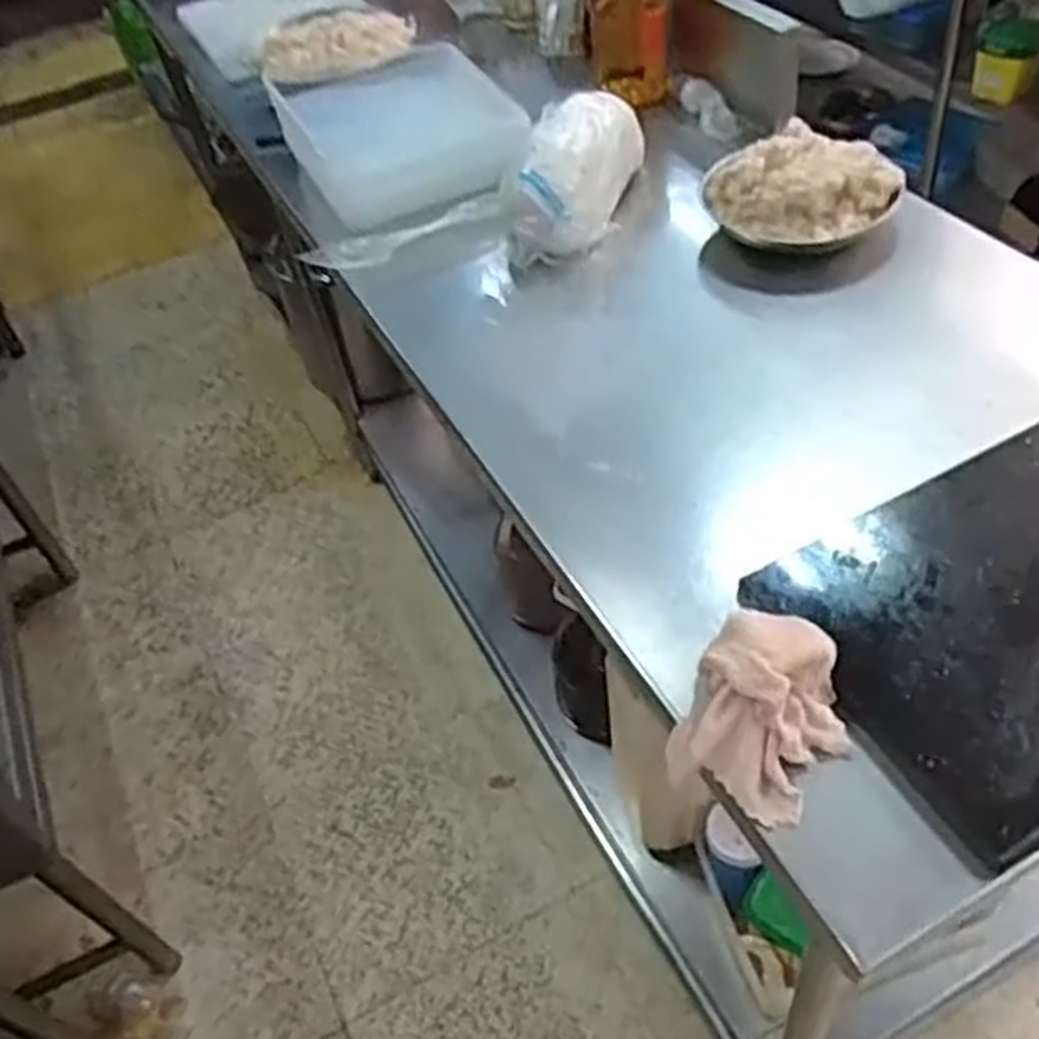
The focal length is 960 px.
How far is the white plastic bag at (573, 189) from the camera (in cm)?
130.2
